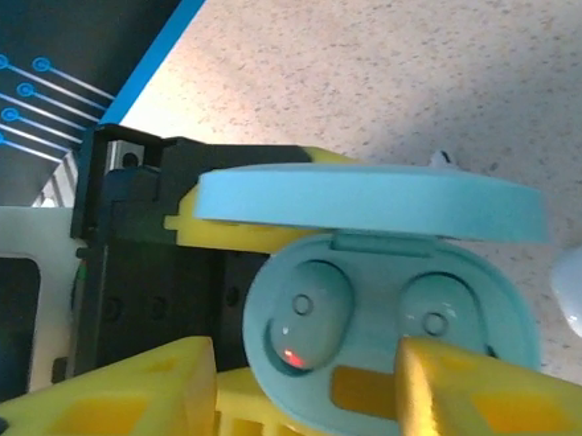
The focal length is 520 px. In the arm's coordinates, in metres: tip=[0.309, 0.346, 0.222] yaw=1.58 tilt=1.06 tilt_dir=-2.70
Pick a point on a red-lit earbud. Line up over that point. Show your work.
Red-lit earbud: at (300, 328)
Spot straight below the gripper: (338, 368)
Gap right in the image ≈ -0.005 m
Gap up in the image ≈ 0.007 m
Image right, in the arm's axes = (cos(yaw), sin(yaw)) = (cos(1.58), sin(1.58)) = (-0.009, 1.000)
Image up, in the arm's axes = (-sin(yaw), cos(yaw)) = (-1.000, -0.009)
Move = gap right × image right + gap up × image up = -0.005 × (-0.009, 1.000) + 0.007 × (-1.000, -0.009) = (-0.007, -0.005) m
New position = tip + move = (0.309, 0.346) + (-0.007, -0.005) = (0.302, 0.341) m
Length of the move = √((-0.007)² + (-0.005)²) = 0.009 m
Lined up before moving (within 0.02 m)? 0.009 < 0.02, so yes
